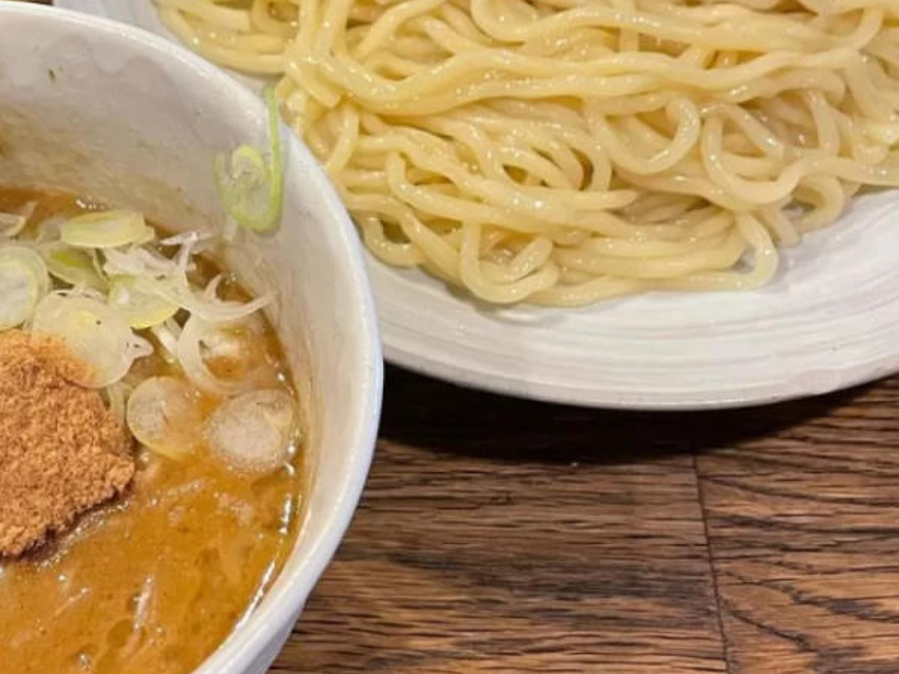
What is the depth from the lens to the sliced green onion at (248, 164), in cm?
25.2
